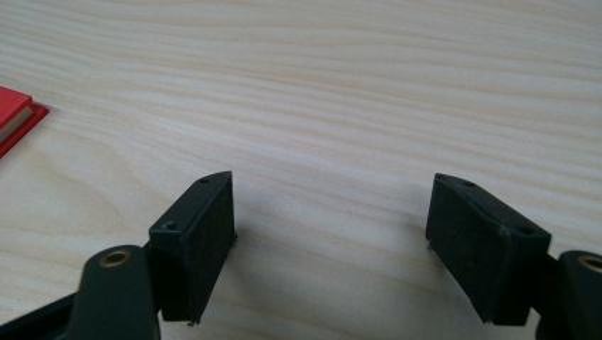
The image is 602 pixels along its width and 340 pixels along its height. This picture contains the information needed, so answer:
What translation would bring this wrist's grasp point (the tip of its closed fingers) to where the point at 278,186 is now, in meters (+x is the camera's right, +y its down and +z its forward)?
(-0.017, 0.000, 0.002)

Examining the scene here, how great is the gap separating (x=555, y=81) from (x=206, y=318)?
0.582 ft

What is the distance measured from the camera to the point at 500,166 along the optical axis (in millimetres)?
119

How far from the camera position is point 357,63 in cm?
14.9

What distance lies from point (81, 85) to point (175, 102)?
47 millimetres

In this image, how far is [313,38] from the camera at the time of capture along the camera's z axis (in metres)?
0.16

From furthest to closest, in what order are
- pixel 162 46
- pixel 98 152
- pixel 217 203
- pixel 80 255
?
pixel 162 46
pixel 98 152
pixel 80 255
pixel 217 203

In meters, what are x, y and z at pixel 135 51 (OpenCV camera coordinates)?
(-0.083, -0.059, 0.154)

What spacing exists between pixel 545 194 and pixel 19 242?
187 mm

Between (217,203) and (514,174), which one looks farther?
(514,174)

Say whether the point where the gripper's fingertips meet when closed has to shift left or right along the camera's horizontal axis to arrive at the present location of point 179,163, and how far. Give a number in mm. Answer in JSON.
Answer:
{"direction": "left", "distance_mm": 56}

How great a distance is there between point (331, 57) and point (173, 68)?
76 millimetres

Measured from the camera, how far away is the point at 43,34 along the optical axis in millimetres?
161

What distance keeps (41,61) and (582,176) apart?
0.24 metres

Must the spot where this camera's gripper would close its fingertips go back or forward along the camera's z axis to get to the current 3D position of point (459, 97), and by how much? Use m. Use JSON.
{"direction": "forward", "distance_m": 0.025}

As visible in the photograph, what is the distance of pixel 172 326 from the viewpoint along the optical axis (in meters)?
0.08

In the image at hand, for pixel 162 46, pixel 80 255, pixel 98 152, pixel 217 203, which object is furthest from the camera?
pixel 162 46

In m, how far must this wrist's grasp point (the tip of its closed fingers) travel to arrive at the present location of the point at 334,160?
0.01

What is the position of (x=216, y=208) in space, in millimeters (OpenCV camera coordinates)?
(-20, 10, 75)

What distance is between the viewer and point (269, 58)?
0.495 feet

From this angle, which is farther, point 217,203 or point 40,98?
point 40,98

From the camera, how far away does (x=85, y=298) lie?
4.9cm

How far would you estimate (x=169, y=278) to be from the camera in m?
0.06

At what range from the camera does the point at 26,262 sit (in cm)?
10.1

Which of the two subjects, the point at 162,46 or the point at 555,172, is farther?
the point at 162,46

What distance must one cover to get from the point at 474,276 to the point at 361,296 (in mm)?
36

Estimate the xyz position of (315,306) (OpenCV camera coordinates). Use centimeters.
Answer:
(0.5, 4.2, 9.4)
